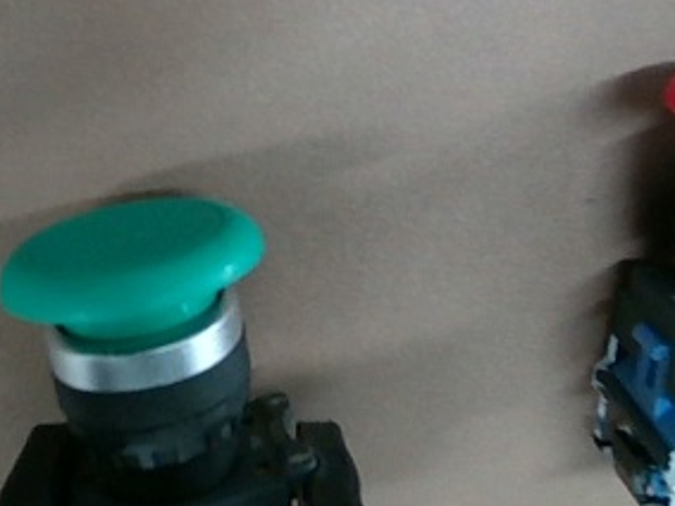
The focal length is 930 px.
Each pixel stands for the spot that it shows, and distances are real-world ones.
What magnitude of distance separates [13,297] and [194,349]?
0.026 m

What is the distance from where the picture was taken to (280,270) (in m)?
0.156

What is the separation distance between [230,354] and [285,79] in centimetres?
4.3

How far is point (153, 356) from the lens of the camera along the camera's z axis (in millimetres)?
126

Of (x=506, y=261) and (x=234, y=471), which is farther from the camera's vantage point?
(x=506, y=261)

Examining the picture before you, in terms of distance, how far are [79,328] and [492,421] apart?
3.22 inches

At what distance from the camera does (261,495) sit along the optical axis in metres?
0.139

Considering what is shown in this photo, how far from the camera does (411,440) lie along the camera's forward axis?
0.174 meters

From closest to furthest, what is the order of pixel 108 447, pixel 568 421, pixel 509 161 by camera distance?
1. pixel 108 447
2. pixel 509 161
3. pixel 568 421

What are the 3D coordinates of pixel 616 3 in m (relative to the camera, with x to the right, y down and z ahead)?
(0.045, -0.040, 0.149)

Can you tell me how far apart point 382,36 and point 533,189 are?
0.123 feet

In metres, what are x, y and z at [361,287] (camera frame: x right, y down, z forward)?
(0.004, 0.006, 0.160)

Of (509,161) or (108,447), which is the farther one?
(509,161)

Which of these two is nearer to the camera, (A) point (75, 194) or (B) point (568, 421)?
(A) point (75, 194)

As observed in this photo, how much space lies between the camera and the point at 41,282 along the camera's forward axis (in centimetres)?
12.5

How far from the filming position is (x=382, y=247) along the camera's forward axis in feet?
0.518

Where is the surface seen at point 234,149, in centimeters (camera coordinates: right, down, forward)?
(-1.6, -1.7, 14.6)

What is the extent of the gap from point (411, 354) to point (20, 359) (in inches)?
2.64

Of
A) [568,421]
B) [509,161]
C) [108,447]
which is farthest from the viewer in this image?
[568,421]

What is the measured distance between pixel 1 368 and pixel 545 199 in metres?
0.096

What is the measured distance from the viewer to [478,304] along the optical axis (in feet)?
0.543

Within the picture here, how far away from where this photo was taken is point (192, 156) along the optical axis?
0.145 meters

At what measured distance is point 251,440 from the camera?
148mm
